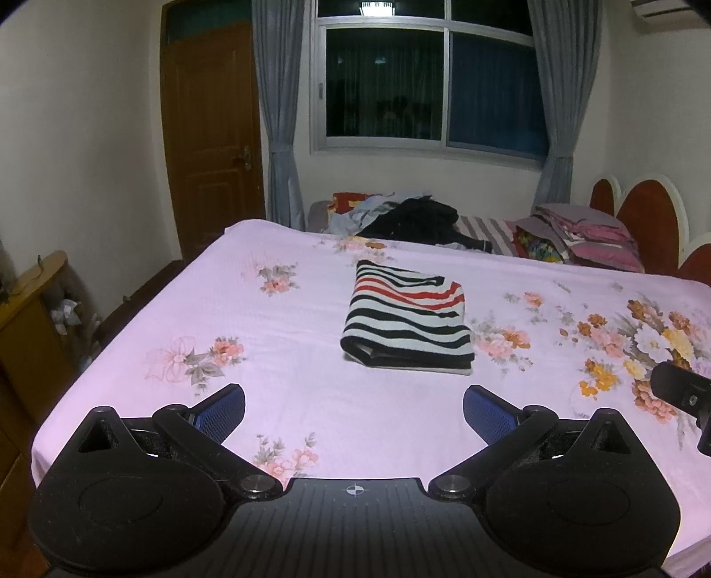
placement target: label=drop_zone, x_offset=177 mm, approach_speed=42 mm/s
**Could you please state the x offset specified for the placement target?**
177 mm

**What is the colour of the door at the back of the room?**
Brown

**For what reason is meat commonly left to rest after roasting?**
Resting allows the juices to redistribute, so that the meat remains moist when it is carved.

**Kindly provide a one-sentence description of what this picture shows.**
The picture shows a folded striped textile lying on a large flat surface with a floral covering, with black gripper parts in the foreground and a window, curtains and a door in the background.

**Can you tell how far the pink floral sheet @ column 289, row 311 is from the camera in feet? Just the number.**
2.1

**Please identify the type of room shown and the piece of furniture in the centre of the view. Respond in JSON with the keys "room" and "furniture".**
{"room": "bedroom", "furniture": "bed"}

